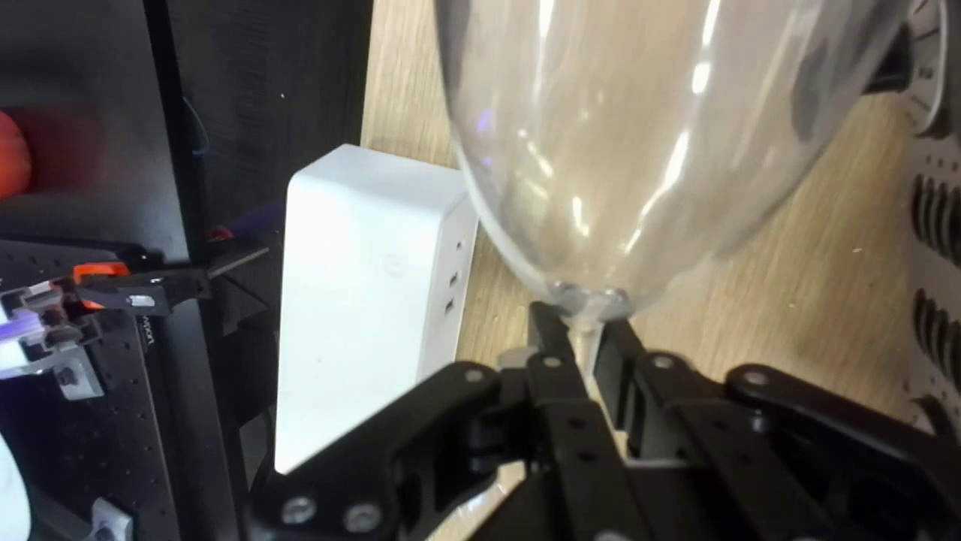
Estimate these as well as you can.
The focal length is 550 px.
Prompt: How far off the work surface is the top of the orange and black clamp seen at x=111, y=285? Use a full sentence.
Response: Measured up from the work surface, the highest point of the orange and black clamp seen at x=111, y=285 is at 4.9 cm.

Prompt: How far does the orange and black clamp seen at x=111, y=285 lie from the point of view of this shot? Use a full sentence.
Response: From where the picture was taken, the orange and black clamp seen at x=111, y=285 is about 30.2 cm away.

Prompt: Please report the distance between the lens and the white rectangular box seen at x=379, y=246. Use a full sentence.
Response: Relative to the camera, the white rectangular box seen at x=379, y=246 sits at a depth of 23.9 cm.

